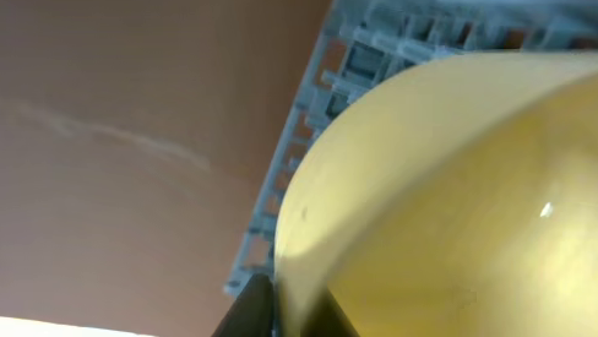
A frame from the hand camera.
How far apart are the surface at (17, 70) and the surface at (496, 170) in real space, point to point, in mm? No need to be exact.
roughly 706 mm
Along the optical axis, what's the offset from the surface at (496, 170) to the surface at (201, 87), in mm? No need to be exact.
roughly 538 mm
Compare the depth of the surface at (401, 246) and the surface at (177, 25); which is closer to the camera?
the surface at (401, 246)
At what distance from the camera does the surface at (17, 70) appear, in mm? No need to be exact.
roughly 597 mm
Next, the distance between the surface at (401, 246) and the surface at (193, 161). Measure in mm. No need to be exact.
roughly 617 mm
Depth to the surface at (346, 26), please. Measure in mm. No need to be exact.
roughly 478 mm
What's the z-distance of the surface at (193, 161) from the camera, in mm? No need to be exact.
roughly 708 mm
